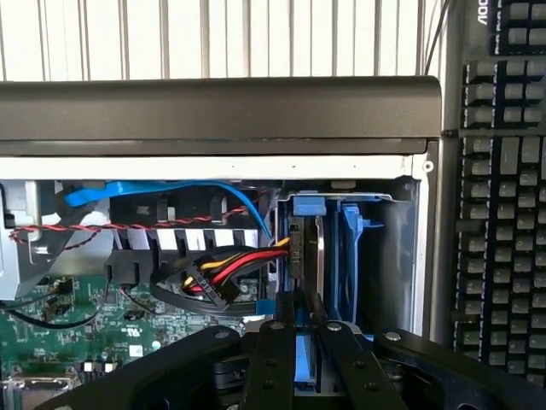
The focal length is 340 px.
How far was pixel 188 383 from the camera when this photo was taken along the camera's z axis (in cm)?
8.9

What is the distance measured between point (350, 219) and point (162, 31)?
0.879 feet

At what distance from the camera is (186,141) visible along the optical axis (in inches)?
6.18

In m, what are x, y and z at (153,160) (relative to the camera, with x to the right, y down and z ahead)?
(-0.057, -0.023, 0.159)

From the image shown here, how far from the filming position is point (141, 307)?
12.86 inches

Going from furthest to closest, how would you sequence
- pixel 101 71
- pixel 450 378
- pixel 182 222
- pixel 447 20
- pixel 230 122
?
pixel 101 71 > pixel 447 20 > pixel 182 222 > pixel 230 122 > pixel 450 378

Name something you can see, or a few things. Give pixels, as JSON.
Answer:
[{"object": "disk", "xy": [304, 362]}]

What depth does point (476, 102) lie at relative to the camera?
28.4cm

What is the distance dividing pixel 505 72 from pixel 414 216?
8.05 inches

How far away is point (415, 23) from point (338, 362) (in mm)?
332

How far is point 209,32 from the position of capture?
0.32m

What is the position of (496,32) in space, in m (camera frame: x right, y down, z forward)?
(0.189, -0.149, 0.280)

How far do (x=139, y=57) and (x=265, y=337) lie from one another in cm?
32.0

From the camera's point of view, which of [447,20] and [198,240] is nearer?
[198,240]

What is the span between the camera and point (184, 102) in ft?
0.51

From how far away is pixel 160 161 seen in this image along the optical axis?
159mm

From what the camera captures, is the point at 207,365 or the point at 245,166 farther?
the point at 245,166

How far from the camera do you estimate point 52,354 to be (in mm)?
337
